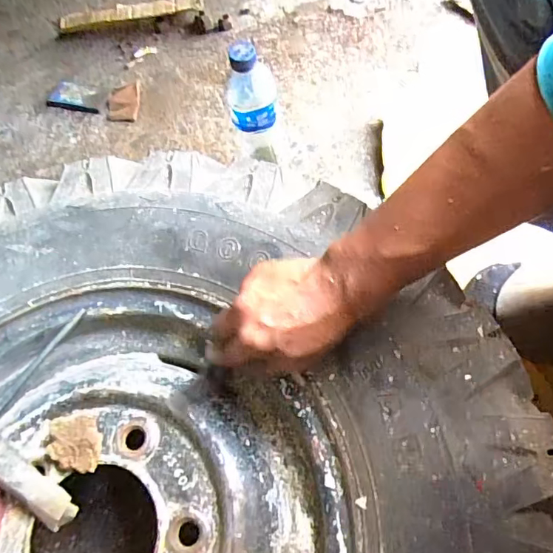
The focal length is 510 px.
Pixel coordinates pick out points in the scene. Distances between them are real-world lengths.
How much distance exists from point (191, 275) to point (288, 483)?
212 millimetres

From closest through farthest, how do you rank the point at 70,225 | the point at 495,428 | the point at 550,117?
the point at 550,117
the point at 495,428
the point at 70,225

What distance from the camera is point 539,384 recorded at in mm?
590

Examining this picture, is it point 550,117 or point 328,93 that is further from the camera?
point 328,93

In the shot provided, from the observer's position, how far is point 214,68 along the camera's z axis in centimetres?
89.2

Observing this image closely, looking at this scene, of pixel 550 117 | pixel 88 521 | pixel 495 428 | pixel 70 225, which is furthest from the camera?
pixel 88 521

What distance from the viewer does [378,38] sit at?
0.881m

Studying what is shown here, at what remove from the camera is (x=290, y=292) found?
0.399 m

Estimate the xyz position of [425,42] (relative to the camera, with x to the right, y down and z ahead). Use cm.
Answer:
(25.0, -39.2, 86.2)

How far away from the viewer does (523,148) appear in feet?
1.039

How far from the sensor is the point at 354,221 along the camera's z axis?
494mm

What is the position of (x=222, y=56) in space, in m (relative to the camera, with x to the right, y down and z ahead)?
(-0.095, -0.385, 0.901)

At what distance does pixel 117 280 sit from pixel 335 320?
0.240 meters

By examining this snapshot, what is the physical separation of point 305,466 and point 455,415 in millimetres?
140

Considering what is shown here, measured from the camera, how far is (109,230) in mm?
512

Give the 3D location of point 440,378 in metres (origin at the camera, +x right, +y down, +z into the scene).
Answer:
(0.132, 0.082, 0.413)

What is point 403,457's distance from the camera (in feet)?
1.280

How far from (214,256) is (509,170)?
27.1cm

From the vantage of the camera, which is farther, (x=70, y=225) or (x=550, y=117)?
(x=70, y=225)

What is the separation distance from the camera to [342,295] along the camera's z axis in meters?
0.384

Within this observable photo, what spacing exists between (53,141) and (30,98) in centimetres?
10.8

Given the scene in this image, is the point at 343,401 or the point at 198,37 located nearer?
the point at 343,401

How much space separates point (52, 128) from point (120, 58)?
18.9 centimetres
